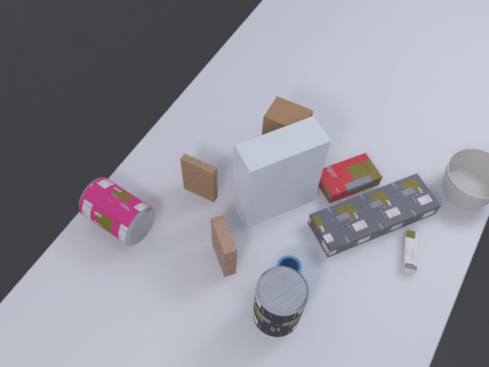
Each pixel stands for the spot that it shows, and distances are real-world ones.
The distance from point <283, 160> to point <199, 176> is 17.2 cm.
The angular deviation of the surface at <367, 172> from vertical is 90 deg.
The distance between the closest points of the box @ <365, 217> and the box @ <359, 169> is 1.9 cm.
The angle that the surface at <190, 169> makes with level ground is 90 deg.
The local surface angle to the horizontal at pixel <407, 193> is 0 deg.
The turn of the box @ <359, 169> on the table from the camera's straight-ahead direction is 63 deg.
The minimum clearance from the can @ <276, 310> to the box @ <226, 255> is 5.7 cm.
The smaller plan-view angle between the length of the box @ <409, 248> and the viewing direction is 9 deg.
